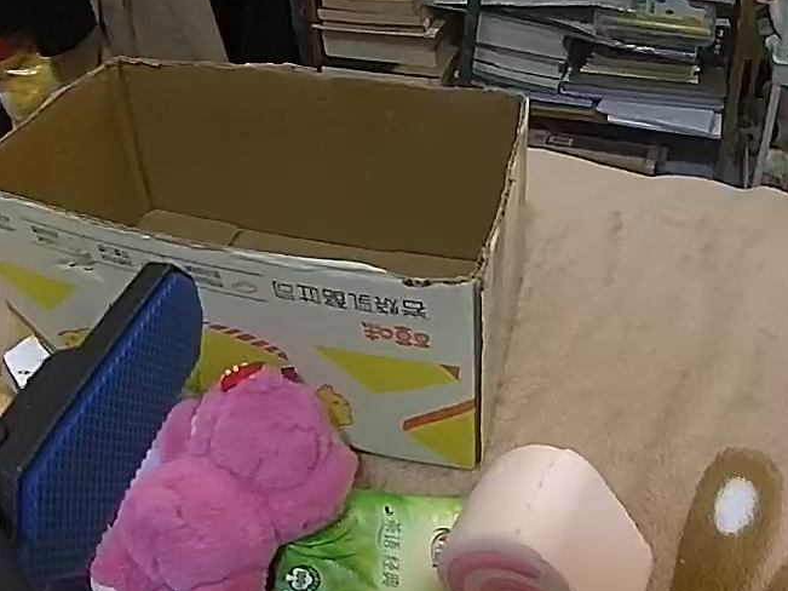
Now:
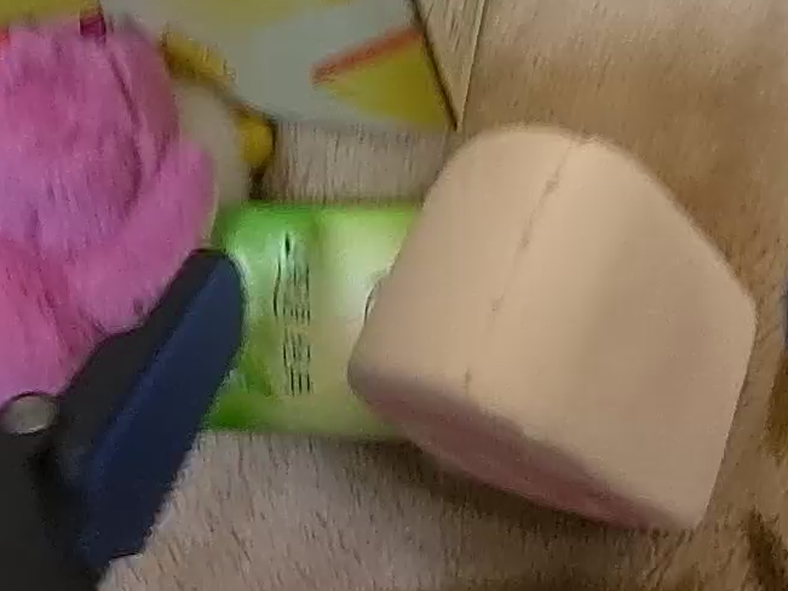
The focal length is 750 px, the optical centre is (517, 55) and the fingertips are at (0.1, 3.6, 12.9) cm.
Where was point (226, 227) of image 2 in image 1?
[352, 496]
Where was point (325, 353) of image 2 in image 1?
[409, 565]
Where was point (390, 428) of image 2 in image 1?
out of view
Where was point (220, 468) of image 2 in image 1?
out of view
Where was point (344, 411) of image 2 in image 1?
out of view
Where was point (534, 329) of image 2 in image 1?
[549, 523]
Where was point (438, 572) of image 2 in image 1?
out of view
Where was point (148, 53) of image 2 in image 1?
[316, 396]
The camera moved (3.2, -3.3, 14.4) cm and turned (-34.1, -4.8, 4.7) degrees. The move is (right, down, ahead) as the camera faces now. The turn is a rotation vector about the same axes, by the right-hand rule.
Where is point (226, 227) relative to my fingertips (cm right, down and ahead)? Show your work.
In image 1: (352, 496)
Lens distortion: large, but it has little effect on this depth
Corrected for the turn = (352, 496) rotated by (34.1, 4.8, -4.7) degrees = (451, 13)
Shift in x = 451 − 226 = 225 px
Pixels from centre = 451 − 517 = -66 px
Depth = (focal length × move right − pixels from centre × move ahead) ÷ shift = (750 × 3.2 − (-66) × 14.4) ÷ 225 = (2400 − (-950.4)) ÷ 225 = 3350.4 ÷ 225 = 14.9 cm
Right of the camera ≈ -6.2 cm
Down from the camera ≈ 3.7 cm
Offset = (right, down, depth) − fingertips = (-6.2, 3.7, 14.9) − (0.1, 3.6, 12.9) = (-6.3, 0.1, 2.0) cm
Is that point where the fingertips would close? no
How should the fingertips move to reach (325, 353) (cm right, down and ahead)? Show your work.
In image 1: (409, 565)
Lens distortion: too large to triangulate
Estimated depth ≈ 14.2 cm
Right of the camera ≈ -4.0 cm
Down from the camera ≈ 6.1 cm
Offset = (right, down, depth) − fingertips = (-4.0, 6.1, 14.2) − (0.1, 3.6, 12.9) = (-4.1, 2.5, 1.3) cm
Is that point where the fingertips would close? no
